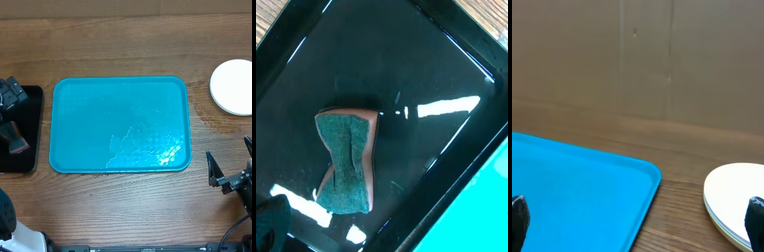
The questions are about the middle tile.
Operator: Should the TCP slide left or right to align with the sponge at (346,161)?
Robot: left
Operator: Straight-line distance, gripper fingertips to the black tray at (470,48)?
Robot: 170 mm
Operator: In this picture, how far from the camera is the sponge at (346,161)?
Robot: 194 mm
